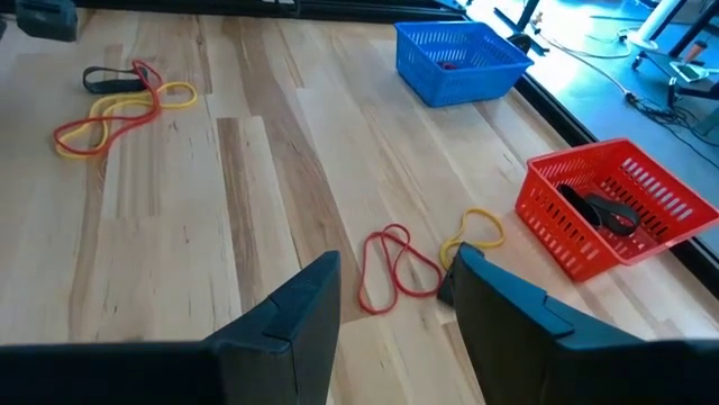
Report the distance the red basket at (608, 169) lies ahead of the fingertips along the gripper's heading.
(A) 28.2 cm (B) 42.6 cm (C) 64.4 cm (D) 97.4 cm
(A) 28.2 cm
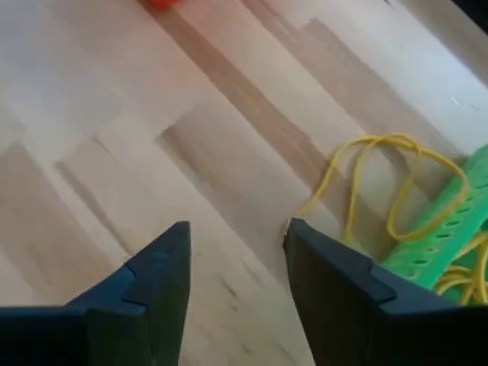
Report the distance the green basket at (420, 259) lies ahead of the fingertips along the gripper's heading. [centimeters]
1.8 cm
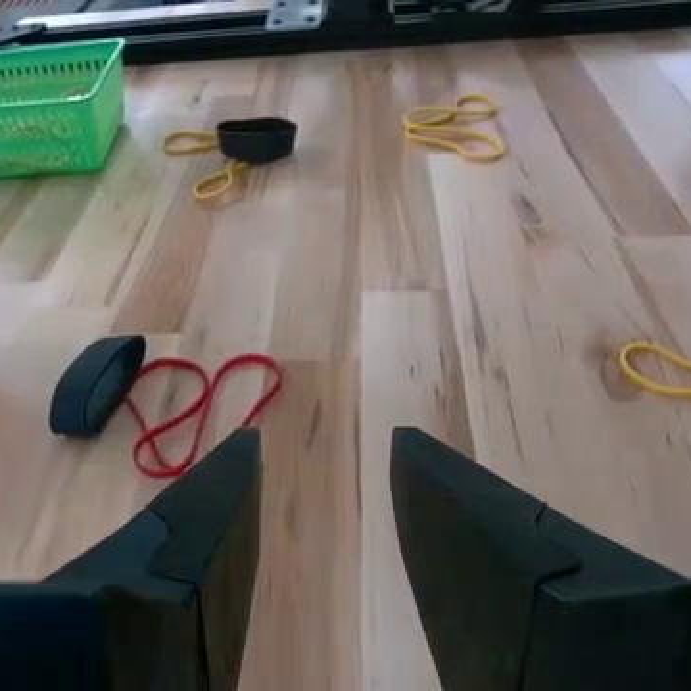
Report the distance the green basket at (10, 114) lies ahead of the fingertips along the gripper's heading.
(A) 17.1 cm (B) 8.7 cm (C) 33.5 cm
(C) 33.5 cm
